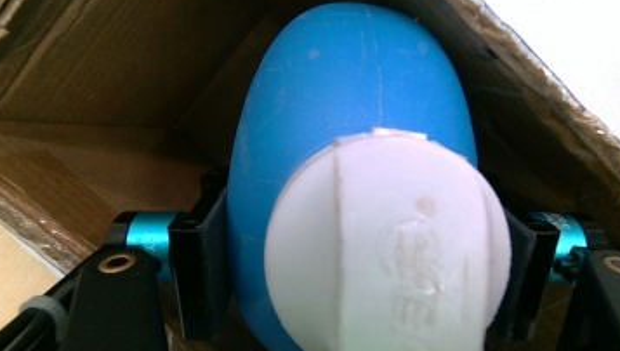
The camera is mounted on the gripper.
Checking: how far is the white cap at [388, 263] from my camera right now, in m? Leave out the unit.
0.056
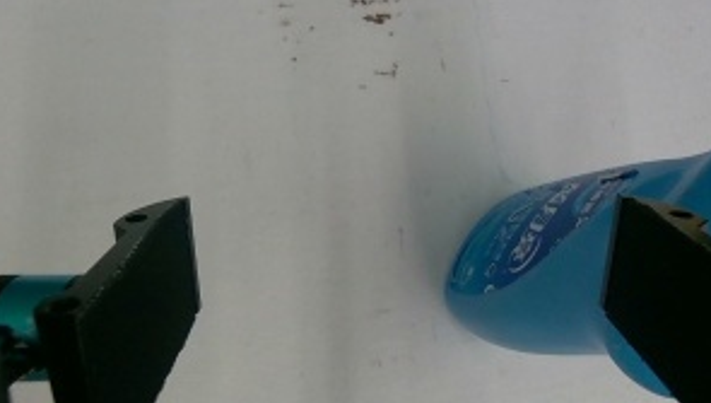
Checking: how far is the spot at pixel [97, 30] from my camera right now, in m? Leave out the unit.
0.279
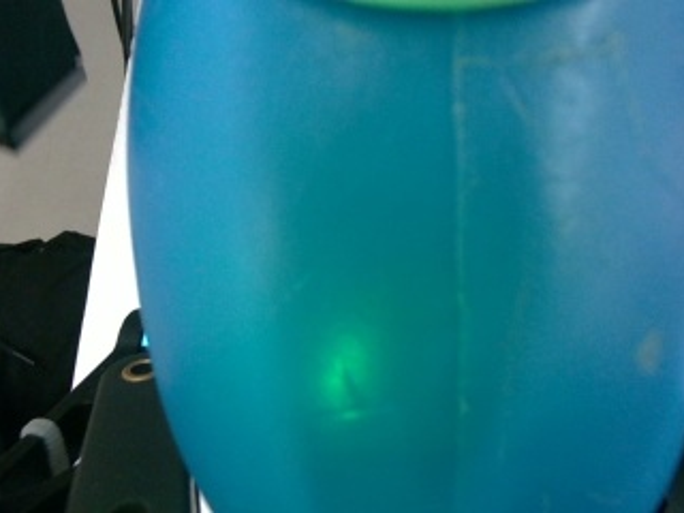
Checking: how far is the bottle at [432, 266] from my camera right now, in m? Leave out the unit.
0.048
